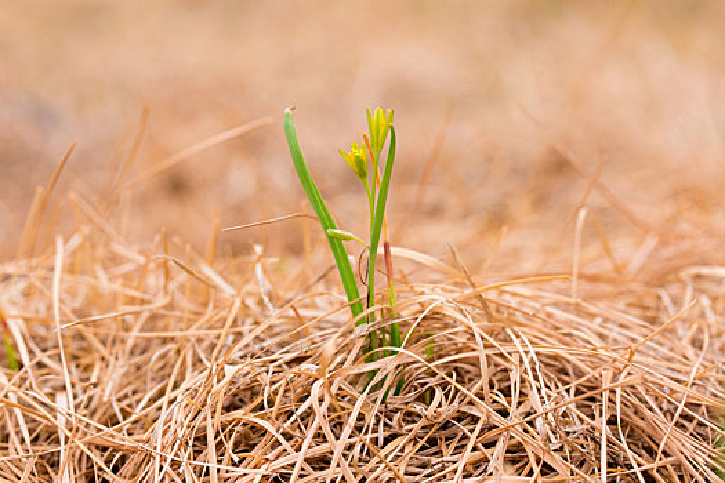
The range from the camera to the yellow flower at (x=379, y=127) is 31 centimetres.
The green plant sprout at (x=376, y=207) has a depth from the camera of 32 centimetres.
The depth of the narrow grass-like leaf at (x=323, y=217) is 32 centimetres.
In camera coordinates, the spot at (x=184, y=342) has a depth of 41 centimetres.
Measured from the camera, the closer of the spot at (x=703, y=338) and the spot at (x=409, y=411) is the spot at (x=409, y=411).
